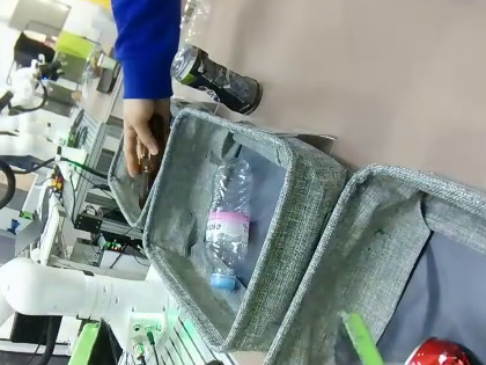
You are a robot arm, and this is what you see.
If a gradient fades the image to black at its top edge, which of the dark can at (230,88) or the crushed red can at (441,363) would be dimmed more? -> the dark can
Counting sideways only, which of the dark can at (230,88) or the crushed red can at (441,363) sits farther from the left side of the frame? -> the crushed red can
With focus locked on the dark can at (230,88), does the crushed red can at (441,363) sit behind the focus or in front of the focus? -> in front of the focus
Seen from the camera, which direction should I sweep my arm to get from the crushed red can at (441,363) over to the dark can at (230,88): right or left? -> left
